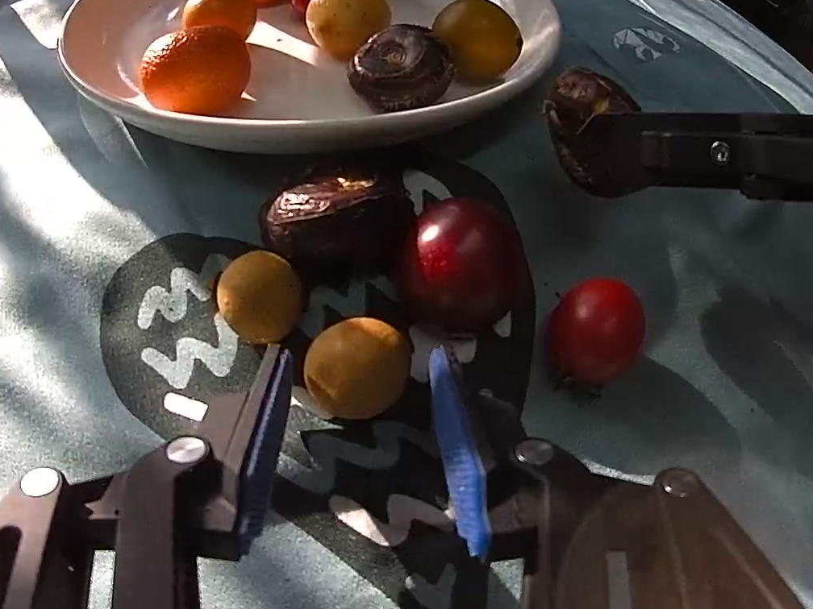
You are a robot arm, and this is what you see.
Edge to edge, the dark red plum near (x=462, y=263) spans 3.6cm.
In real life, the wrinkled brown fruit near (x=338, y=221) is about 4.5cm long.
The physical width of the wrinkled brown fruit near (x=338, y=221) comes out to 3.2cm.
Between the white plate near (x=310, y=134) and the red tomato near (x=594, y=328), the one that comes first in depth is the red tomato.
